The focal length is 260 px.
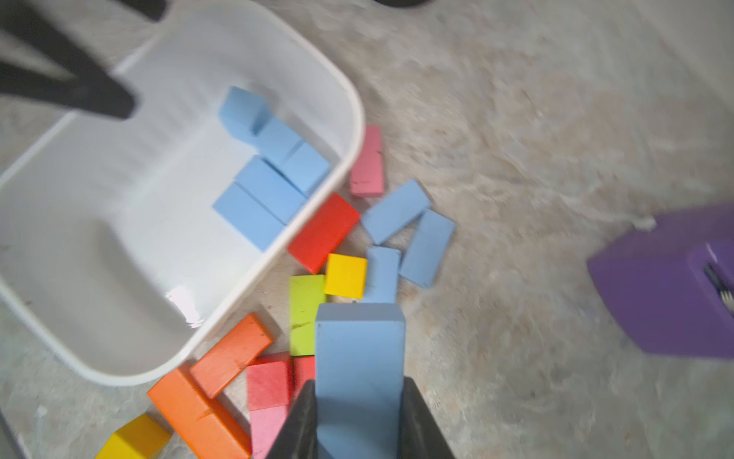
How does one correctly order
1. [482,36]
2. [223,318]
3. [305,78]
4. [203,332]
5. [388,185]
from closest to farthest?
[203,332] < [223,318] < [305,78] < [388,185] < [482,36]

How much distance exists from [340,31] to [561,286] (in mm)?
327

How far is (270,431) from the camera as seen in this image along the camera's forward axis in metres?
0.199

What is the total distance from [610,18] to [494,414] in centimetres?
41.8

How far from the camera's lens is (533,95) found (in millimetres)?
272

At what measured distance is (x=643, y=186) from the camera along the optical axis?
0.859 ft

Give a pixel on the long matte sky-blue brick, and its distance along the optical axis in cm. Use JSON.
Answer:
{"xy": [359, 370], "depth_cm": 8.1}

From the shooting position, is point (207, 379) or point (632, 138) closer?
point (207, 379)

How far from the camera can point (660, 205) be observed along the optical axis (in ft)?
0.849

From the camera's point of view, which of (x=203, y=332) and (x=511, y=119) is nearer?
(x=203, y=332)

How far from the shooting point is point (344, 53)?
0.271 m

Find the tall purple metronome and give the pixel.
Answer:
(667, 285)

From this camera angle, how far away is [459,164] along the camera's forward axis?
0.257 m

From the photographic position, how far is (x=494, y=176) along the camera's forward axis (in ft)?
0.842

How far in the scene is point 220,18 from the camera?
197 mm

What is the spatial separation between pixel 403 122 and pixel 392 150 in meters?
0.031

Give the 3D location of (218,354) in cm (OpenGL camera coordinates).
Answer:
(-11.0, -8.2, -20.6)

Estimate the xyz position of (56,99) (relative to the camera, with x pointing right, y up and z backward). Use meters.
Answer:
(-0.128, 0.058, -0.110)

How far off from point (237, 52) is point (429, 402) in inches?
12.77
